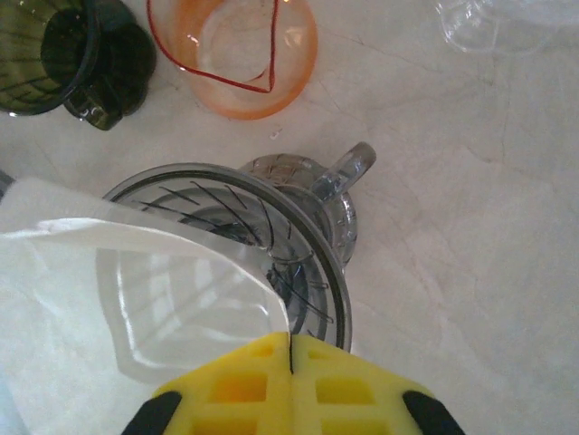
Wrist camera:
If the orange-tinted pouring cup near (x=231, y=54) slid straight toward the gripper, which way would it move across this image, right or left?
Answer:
Right
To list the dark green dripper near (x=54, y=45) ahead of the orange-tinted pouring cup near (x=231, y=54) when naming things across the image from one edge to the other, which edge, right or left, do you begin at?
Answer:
Left
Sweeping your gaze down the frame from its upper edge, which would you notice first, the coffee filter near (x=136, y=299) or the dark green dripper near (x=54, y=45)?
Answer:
The dark green dripper
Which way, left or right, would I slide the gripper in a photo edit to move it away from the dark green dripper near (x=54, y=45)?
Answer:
Right
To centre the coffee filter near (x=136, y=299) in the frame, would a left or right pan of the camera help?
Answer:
Left
